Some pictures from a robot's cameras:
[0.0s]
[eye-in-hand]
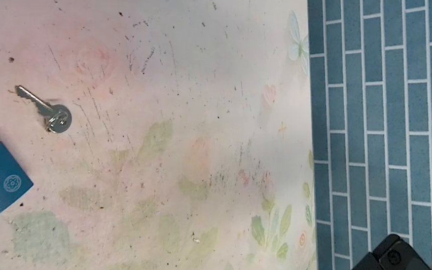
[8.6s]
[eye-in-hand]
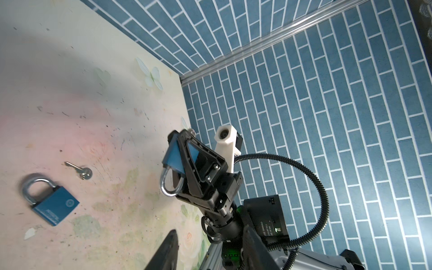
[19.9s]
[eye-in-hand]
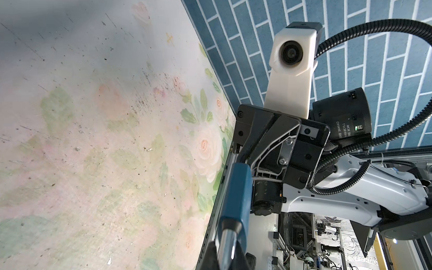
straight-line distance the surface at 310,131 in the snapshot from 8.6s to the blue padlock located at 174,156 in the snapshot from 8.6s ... 61.5 cm.
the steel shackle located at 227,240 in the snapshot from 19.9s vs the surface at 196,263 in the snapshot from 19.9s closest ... The steel shackle located at 227,240 in the snapshot from 19.9s.
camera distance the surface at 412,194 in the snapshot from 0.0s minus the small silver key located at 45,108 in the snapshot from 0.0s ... 31.2 cm.
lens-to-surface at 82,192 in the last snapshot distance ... 20.5 cm.
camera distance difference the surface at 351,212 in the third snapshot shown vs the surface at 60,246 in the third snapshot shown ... 14.8 cm.
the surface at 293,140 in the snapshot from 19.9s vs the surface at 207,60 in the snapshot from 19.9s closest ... The surface at 293,140 in the snapshot from 19.9s.
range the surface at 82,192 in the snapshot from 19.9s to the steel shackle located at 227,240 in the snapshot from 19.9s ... 20.3 cm.
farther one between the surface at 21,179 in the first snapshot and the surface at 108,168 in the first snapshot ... The surface at 108,168 in the first snapshot.
